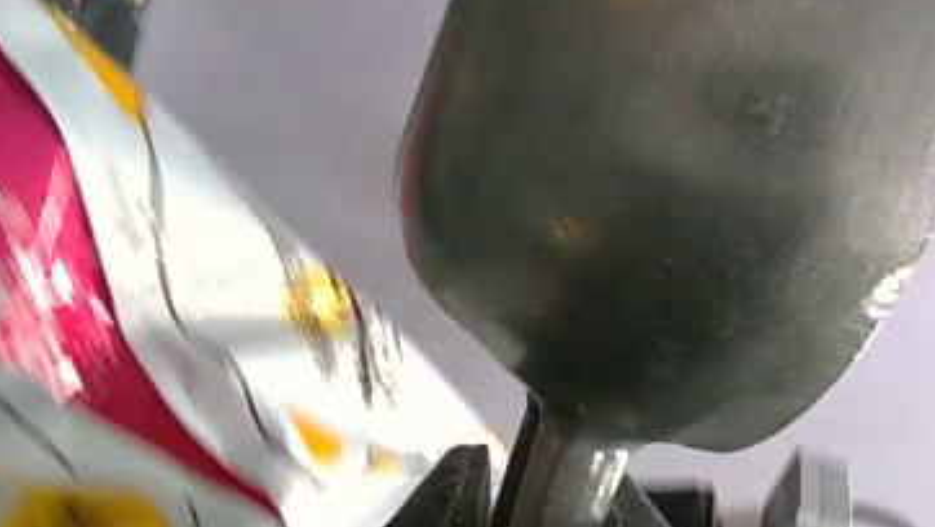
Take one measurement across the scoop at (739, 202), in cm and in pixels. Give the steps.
True span ≈ 4.9 cm
Endpoints: (418, 95), (913, 260)
Span in the image = √((913 - 418)² + (260 - 95)²) = 522 px
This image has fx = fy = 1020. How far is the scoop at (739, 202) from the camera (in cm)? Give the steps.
Depth = focal length × true span / span in the image = 1020 × 4.9 / 522 = 9.6 cm
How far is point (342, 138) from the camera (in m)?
0.761
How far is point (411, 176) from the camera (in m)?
0.099
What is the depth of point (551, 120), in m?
0.090
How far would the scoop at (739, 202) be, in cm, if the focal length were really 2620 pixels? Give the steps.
Depth = focal length × true span / span in the image = 2620 × 4.9 / 522 = 24.6 cm
